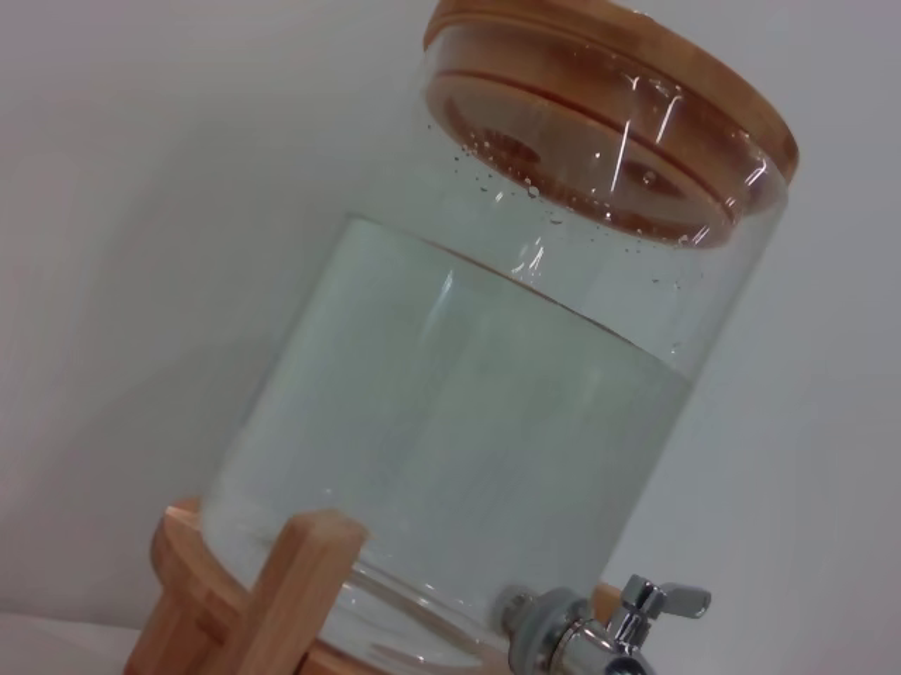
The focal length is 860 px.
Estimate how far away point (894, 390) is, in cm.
67.8
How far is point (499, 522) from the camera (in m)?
0.28
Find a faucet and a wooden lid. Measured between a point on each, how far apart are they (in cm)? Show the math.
Faucet: pixel (620, 627), depth ≈ 27.0 cm
Wooden lid: pixel (620, 114), depth ≈ 27.0 cm
Offset in the image plane ≈ 16.1 cm
Depth offset = 27.0 − 27.0 = 0.0 cm
Total distance = √(offset in the image plane² + depth offset²) = √(16.1² + 0.0²) = 16.1 cm
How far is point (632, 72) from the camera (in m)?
0.26
